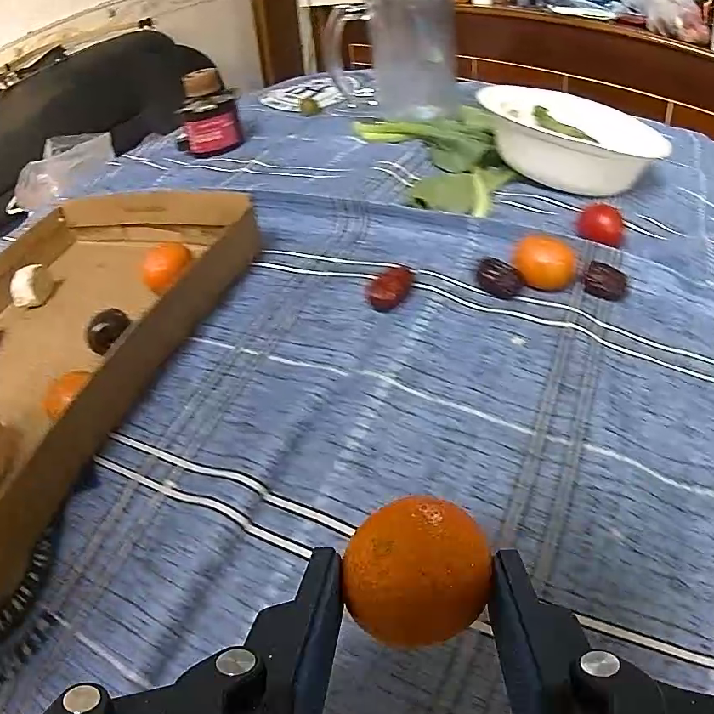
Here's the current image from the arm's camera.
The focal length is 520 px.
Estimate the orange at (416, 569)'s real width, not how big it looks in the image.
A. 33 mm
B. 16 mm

A.

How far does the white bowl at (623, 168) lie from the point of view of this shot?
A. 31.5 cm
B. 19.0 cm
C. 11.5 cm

A.

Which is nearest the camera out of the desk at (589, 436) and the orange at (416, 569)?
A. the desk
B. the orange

B.

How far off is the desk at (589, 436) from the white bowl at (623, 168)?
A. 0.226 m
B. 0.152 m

A.

